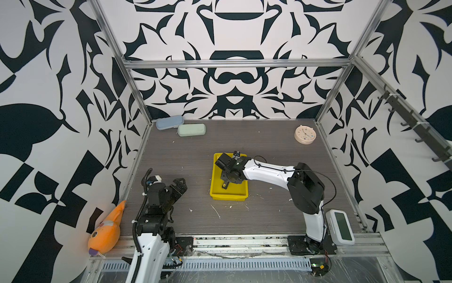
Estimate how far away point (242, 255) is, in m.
0.734
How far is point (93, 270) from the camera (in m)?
0.703
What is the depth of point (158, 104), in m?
1.166
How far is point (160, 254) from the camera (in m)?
0.599
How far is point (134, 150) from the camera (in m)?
1.103
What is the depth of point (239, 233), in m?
0.791
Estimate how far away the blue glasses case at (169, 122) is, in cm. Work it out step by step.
Opposite edges: (155, 125), (183, 119)
Real size ≈ 18.4 cm
Size in the image = sqrt((183 - 155)^2 + (125 - 119)^2) = 29 px
Focal length ≈ 180 px
Depth = focal length * real size / size in the image = 180 * 18.4 / 29 = 114.2 cm
